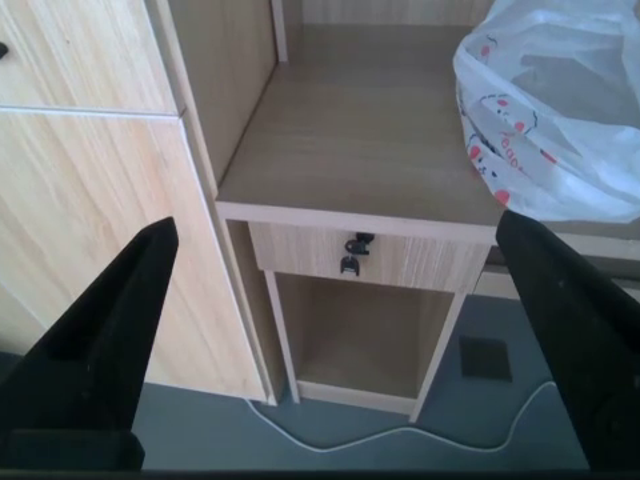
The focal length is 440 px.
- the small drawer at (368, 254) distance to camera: 21.1 inches
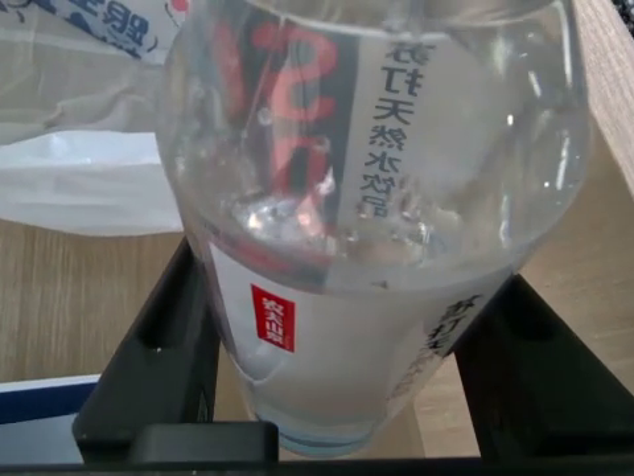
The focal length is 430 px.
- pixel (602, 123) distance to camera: 8.3 inches
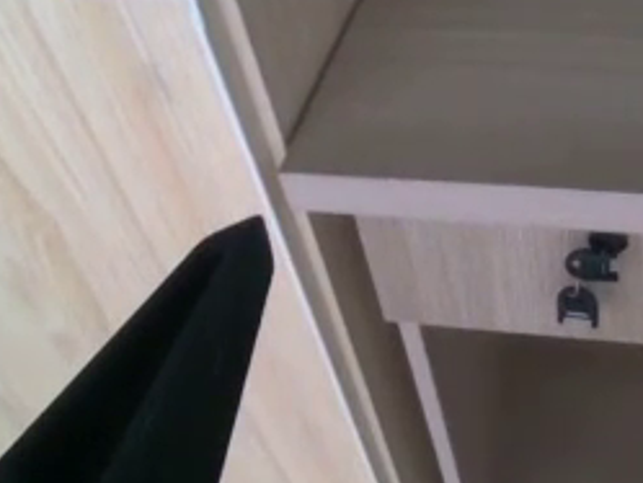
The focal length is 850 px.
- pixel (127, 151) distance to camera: 19.2 inches
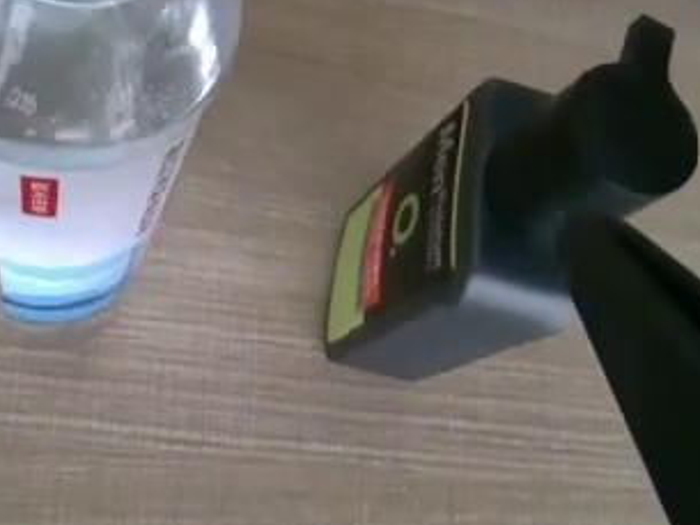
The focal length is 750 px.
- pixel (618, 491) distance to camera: 12.2 inches
